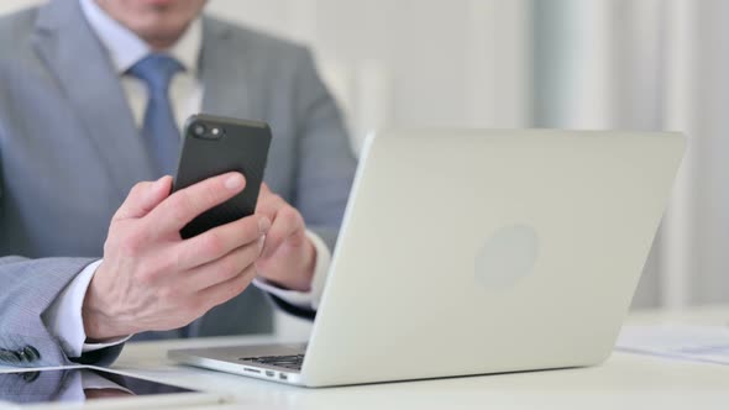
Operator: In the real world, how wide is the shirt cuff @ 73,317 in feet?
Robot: 0.3 ft
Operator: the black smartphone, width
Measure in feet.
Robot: 0.2 ft
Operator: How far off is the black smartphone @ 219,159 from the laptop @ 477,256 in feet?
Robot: 0.8 ft
